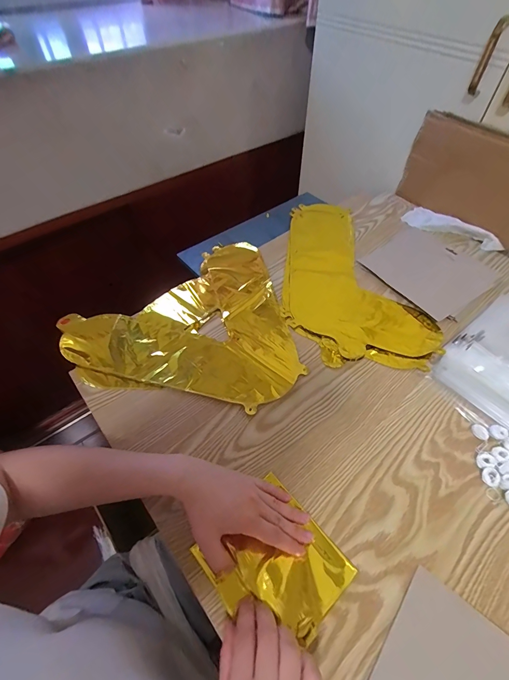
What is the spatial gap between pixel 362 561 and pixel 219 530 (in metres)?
0.163

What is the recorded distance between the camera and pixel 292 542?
1.114ft

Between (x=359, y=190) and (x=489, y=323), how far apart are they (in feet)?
2.893

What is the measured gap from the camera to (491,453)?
40.9 cm

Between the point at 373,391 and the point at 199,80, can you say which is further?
the point at 199,80

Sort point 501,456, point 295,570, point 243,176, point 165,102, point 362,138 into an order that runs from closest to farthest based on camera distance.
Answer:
1. point 295,570
2. point 501,456
3. point 165,102
4. point 243,176
5. point 362,138

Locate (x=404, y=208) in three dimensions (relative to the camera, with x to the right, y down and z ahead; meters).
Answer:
(0.357, -0.312, 0.757)

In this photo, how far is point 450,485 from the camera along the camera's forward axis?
39.3 cm

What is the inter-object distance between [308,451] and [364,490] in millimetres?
79

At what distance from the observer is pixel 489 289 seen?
589 mm

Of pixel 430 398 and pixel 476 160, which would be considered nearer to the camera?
pixel 430 398

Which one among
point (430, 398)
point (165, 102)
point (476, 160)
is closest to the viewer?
point (430, 398)

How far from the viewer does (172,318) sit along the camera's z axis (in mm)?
561

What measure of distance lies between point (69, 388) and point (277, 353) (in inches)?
38.82

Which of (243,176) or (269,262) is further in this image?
(243,176)

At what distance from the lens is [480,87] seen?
586mm

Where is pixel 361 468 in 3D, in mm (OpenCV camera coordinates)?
(136, 163, 405)

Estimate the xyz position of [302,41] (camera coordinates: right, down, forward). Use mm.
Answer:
(143, -889, 951)

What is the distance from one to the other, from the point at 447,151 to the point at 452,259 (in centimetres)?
23.2

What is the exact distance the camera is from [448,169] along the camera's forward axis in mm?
674

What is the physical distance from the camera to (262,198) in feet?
3.545

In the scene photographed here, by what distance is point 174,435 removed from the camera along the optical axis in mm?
429

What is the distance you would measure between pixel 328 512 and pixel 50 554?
1290 mm
